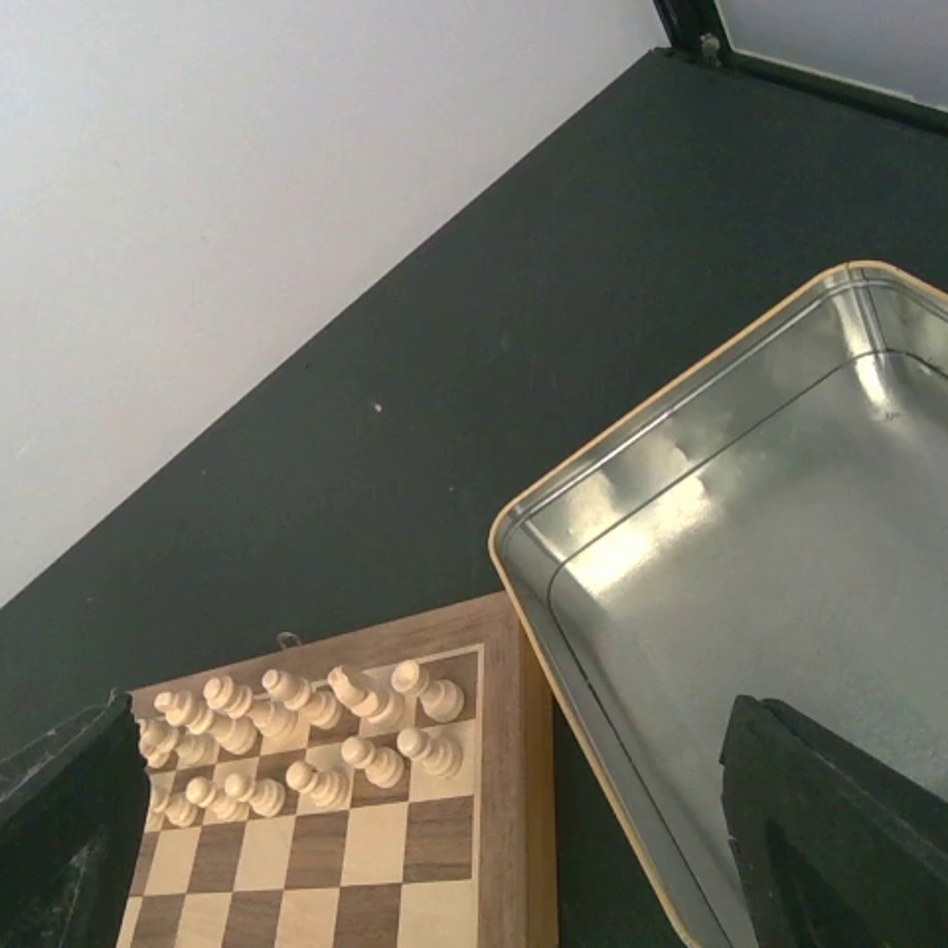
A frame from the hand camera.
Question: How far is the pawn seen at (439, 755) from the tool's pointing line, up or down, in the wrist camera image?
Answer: down: 15.9 cm

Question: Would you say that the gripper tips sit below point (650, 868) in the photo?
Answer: no

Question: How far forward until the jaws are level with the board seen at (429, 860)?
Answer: ~12.5 cm

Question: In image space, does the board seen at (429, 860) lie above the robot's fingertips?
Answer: no

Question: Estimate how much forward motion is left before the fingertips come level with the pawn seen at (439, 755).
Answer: ~15.3 cm

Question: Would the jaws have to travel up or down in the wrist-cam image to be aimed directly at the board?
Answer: down

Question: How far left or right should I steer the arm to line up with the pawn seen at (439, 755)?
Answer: right: 0.6 cm

